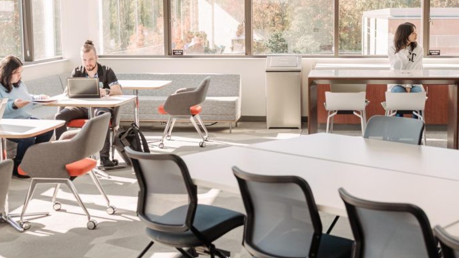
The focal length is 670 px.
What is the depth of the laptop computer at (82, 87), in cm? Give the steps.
Opposite edges: (66, 88), (99, 88)
Actual size ≈ 35.5 cm
Size in the image = 99 - 66 = 33 px
Distance = focal length · actual size / size in the image = 670 · 35.5 / 33 = 720.8 cm
